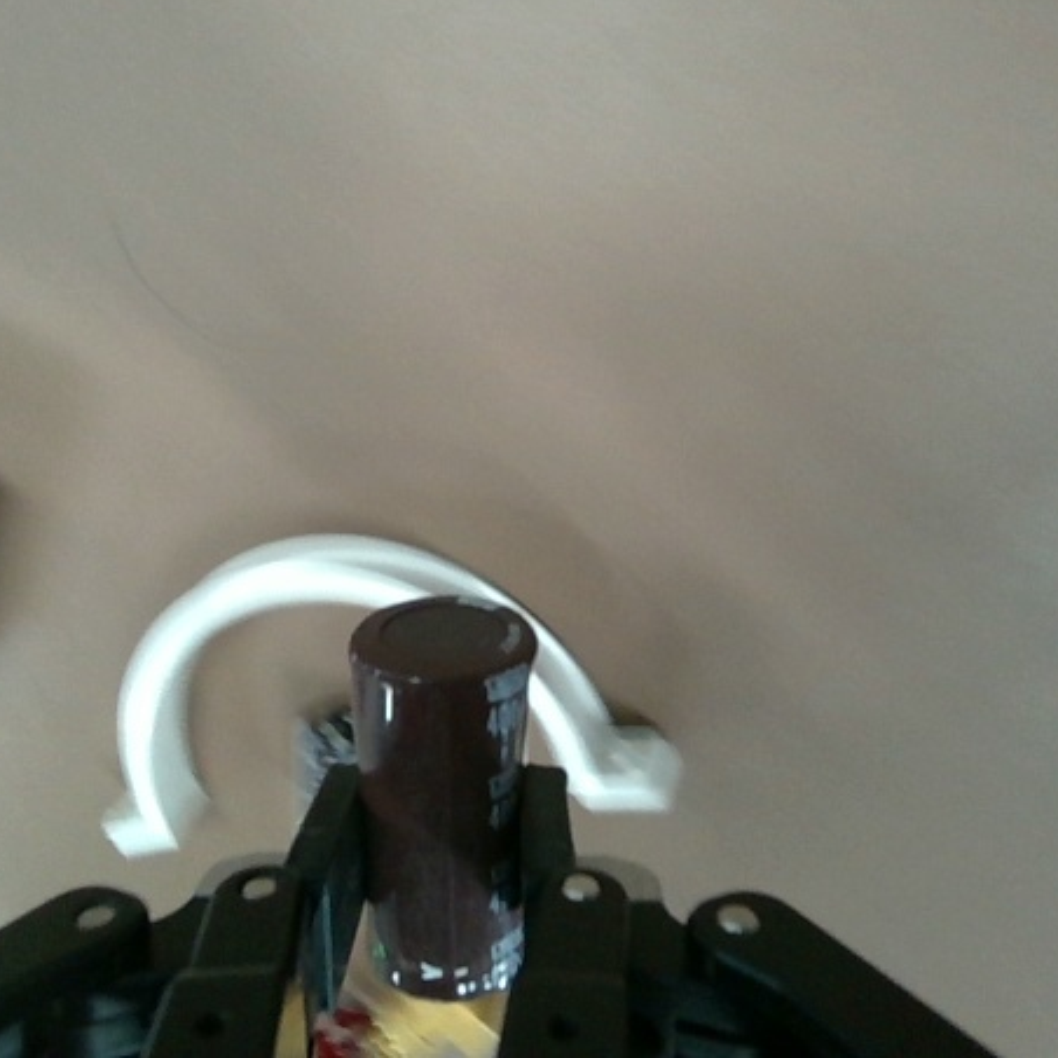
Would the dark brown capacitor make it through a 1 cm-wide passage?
no
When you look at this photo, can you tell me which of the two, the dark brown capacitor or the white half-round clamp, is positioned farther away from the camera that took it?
white half-round clamp
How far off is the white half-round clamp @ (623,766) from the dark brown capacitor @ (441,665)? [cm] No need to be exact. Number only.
16
